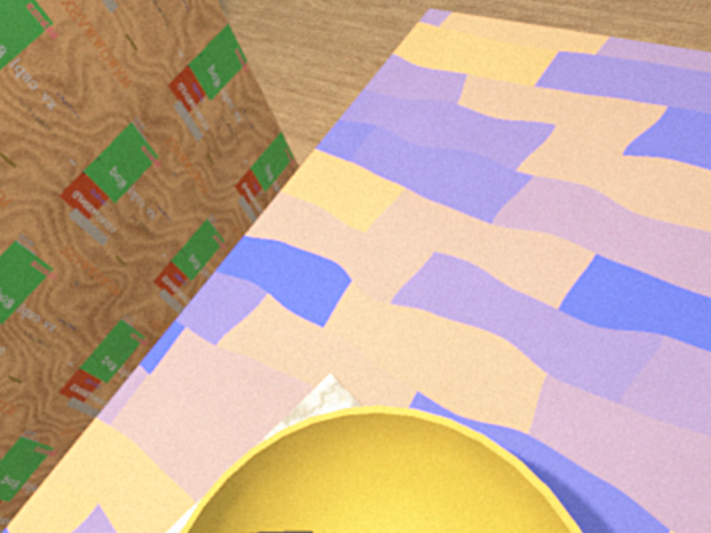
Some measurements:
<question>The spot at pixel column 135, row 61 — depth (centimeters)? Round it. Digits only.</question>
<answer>59</answer>
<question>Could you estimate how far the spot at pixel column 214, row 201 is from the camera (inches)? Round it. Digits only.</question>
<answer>29</answer>
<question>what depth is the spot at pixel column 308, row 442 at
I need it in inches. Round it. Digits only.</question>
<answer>9</answer>
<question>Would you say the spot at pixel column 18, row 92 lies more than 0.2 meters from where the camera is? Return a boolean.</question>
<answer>True</answer>
